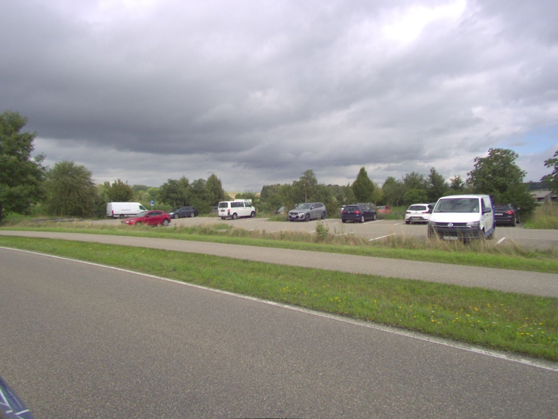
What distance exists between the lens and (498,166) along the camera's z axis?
26223 mm

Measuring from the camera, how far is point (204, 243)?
16.2 m

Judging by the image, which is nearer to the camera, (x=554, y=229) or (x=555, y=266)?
(x=555, y=266)

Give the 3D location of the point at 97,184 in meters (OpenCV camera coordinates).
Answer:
(-26.56, -3.54, 50.29)

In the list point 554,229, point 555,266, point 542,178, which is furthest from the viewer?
point 542,178

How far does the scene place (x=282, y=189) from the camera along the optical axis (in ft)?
212

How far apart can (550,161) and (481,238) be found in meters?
14.1

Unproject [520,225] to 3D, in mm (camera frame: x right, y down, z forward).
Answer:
(15357, 986, 22598)

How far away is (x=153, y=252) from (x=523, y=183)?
25978 mm

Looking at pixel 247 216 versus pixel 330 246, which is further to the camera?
pixel 247 216

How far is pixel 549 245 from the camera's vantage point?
42.9ft

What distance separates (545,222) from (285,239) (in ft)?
50.9

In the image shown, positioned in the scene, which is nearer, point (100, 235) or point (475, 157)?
point (100, 235)

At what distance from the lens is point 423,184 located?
5514 centimetres

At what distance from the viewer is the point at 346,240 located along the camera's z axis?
1579 centimetres

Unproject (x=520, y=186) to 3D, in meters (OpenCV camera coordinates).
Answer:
(17.25, -1.59, 25.36)

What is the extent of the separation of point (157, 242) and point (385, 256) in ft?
37.2

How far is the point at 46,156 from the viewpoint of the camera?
3704 centimetres

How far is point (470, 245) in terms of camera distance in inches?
498

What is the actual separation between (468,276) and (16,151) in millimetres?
40126

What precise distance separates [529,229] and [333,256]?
15054mm

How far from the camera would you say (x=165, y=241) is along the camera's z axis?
17.4m

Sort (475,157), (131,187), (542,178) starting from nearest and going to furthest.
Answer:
(542,178)
(475,157)
(131,187)
